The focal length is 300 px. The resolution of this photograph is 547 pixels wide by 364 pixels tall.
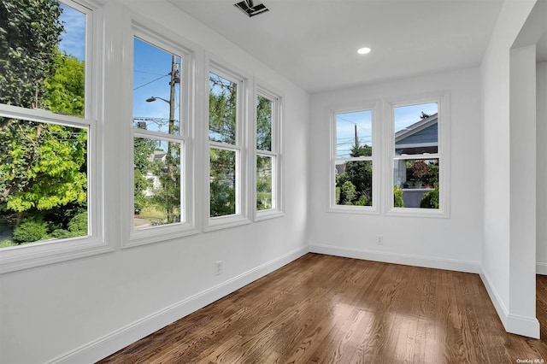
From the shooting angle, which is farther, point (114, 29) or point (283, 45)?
point (283, 45)

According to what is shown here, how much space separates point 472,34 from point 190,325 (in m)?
3.84

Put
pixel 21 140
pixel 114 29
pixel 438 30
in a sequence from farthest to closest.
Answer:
pixel 438 30
pixel 114 29
pixel 21 140

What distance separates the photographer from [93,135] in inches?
79.2

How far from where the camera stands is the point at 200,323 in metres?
2.51

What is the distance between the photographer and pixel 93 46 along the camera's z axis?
201 centimetres

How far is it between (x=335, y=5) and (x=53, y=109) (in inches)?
88.8

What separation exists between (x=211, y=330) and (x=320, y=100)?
3.84 metres

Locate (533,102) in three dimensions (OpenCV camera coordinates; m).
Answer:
(1.96, -0.60, 2.24)

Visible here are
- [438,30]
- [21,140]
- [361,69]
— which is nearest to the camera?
[21,140]

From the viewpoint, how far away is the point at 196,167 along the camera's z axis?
2.77m

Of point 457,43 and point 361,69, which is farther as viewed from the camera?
point 361,69

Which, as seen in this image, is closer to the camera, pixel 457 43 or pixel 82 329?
pixel 82 329

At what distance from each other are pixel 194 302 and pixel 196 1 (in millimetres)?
2614

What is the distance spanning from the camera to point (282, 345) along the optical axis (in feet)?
7.13

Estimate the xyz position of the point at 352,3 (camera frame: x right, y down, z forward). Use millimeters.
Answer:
(659, -1486, 2477)

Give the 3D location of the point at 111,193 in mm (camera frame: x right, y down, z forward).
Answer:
(-1135, 81, 2082)

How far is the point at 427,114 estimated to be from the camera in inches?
166

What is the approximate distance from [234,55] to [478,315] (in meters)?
3.48

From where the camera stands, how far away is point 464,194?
12.8 ft

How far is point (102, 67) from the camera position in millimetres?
2033

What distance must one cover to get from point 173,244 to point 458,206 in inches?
142

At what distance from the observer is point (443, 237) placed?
13.3 feet
